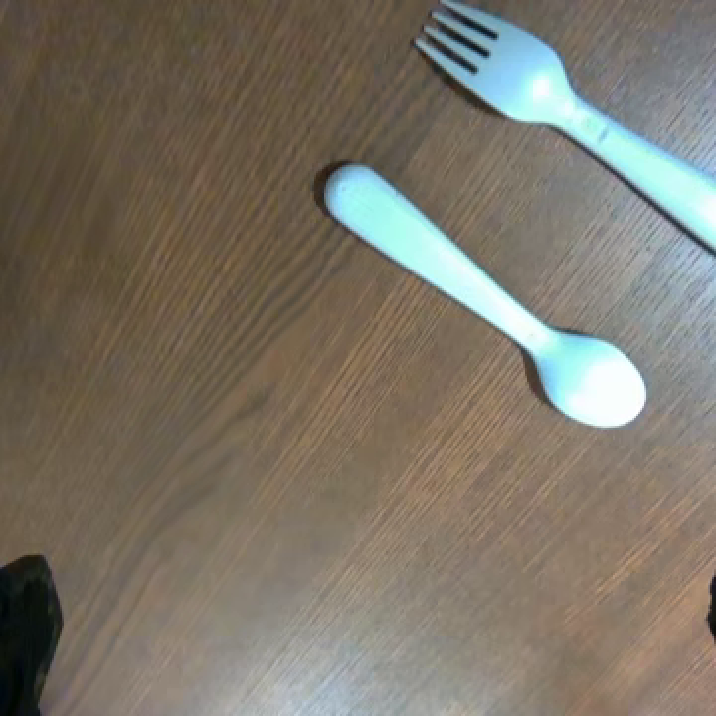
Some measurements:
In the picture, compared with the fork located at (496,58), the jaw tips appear lower.
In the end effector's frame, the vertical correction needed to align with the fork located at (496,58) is 7.2 cm up.
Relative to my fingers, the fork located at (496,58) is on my right.
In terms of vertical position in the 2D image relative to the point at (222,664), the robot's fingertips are further up.
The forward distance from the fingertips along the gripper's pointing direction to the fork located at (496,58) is 16.9 cm.
